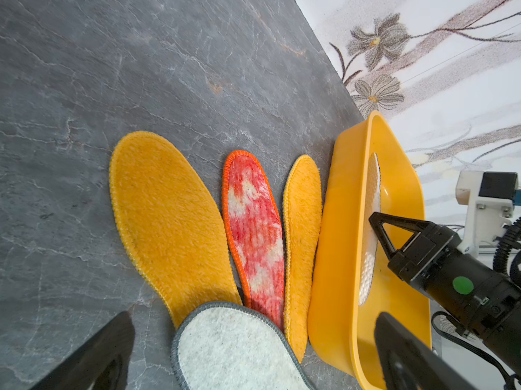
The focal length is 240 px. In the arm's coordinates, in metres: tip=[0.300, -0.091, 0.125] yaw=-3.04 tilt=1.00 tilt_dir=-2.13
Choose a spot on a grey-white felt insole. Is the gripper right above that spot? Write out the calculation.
Grey-white felt insole: at (238, 356)
Spot straight below the gripper: (152, 295)
Gap right in the picture ≈ 0.065 m
Gap up in the picture ≈ -0.048 m
Picture right, in the arm's axes = (cos(yaw), sin(yaw)) = (cos(-3.04), sin(-3.04)) = (-0.995, -0.101)
Picture up, in the arm's axes = (-sin(yaw), cos(yaw)) = (0.101, -0.995)
Move = gap right × picture right + gap up × picture up = 0.065 × (-0.995, -0.101) + (-0.048) × (0.101, -0.995) = (-0.070, 0.041) m
Goal = tip + move = (0.300, -0.091) + (-0.070, 0.041) = (0.230, -0.050) m
Distance to move = √((-0.070)² + 0.041²) = 0.081 m
Lined up (within 0.02 m)? 0.081 ≥ 0.02, so no
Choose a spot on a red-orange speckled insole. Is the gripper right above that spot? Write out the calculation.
Red-orange speckled insole: at (255, 232)
Spot straight below the gripper: (152, 295)
Gap right in the picture ≈ 0.094 m
Gap up in the picture ≈ 0.048 m
Picture right, in the arm's axes = (cos(yaw), sin(yaw)) = (cos(-3.04), sin(-3.04)) = (-0.995, -0.101)
Picture up, in the arm's axes = (-sin(yaw), cos(yaw)) = (0.101, -0.995)
Move = gap right × picture right + gap up × picture up = 0.094 × (-0.995, -0.101) + 0.048 × (0.101, -0.995) = (-0.089, -0.057) m
Goal = tip + move = (0.300, -0.091) + (-0.089, -0.057) = (0.211, -0.148) m
Distance to move = √((-0.089)² + (-0.057)²) = 0.106 m
Lined up (within 0.02 m)? 0.106 ≥ 0.02, so no
